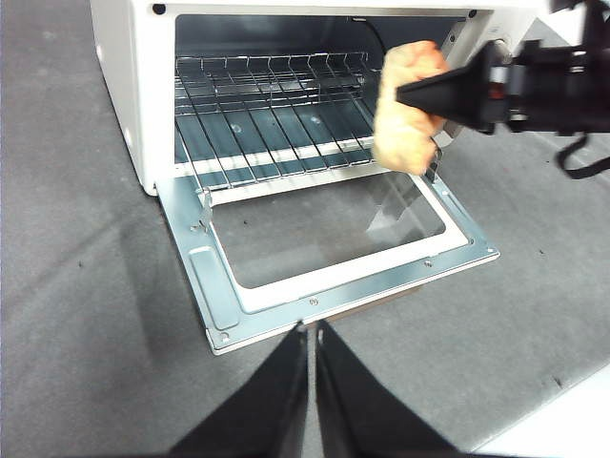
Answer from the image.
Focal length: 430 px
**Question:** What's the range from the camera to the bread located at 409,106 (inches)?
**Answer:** 14.5 inches

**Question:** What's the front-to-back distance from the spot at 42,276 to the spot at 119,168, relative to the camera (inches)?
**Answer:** 3.2 inches

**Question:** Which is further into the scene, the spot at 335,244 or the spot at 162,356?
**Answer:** the spot at 335,244

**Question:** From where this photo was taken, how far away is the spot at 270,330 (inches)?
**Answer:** 12.5 inches

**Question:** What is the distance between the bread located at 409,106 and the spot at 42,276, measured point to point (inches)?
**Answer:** 12.8 inches

